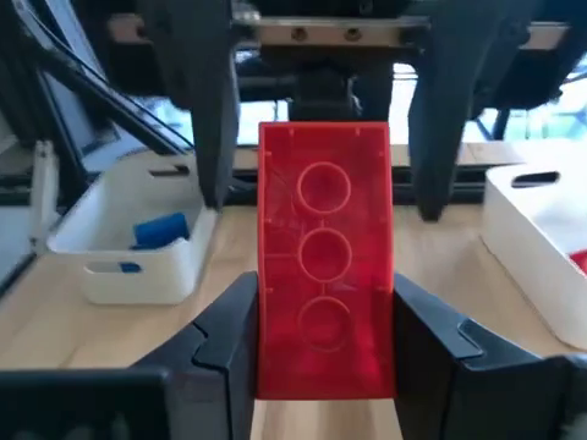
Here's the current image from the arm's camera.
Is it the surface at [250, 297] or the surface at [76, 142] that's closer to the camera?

The surface at [250, 297]

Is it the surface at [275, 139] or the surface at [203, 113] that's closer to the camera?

The surface at [275, 139]

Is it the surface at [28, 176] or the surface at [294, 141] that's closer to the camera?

The surface at [294, 141]

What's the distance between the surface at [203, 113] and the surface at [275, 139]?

Around 3.8 centimetres

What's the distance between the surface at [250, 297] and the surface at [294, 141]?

Around 3.8 centimetres

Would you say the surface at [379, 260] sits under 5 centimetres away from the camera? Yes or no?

No

